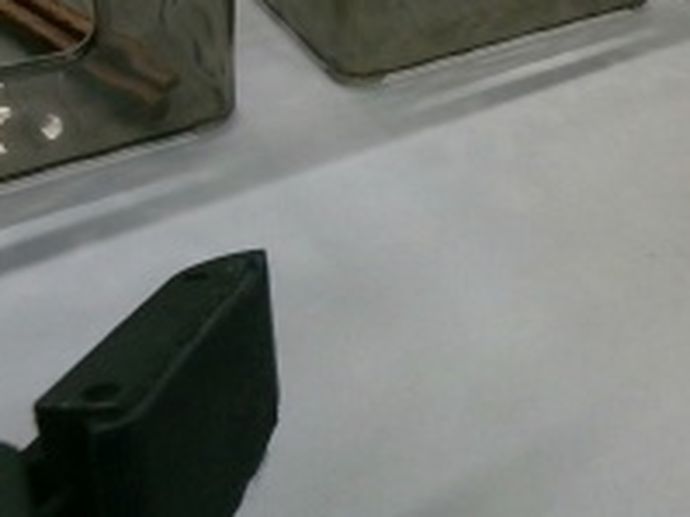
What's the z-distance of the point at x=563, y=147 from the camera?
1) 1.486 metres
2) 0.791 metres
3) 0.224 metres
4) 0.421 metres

3

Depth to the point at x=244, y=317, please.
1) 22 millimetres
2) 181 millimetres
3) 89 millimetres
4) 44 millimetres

3

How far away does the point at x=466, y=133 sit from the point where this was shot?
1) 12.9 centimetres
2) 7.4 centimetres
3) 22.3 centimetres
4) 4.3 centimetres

3

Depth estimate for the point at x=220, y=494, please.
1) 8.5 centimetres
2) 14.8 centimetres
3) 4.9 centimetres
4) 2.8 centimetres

1

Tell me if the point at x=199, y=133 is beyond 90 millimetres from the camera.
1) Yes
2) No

1

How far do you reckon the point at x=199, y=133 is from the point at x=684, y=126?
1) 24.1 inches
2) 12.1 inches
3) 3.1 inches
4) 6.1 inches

4

